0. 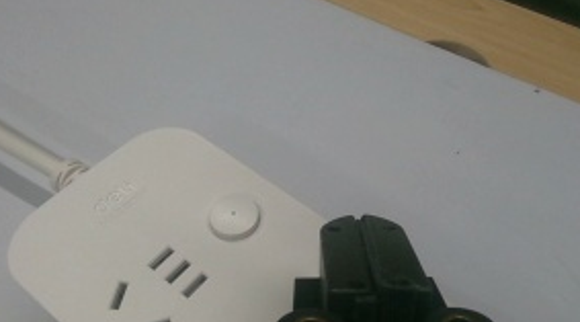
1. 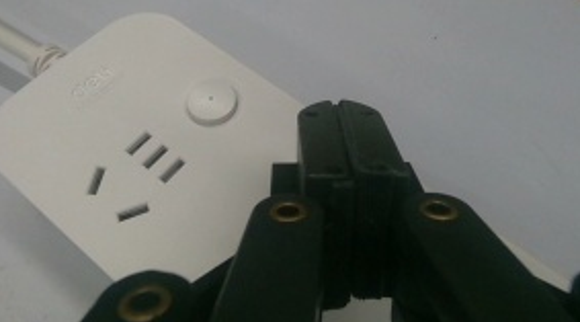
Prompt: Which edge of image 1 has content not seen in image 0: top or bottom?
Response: bottom

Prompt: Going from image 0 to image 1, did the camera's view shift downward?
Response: yes

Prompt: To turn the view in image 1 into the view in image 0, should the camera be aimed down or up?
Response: up

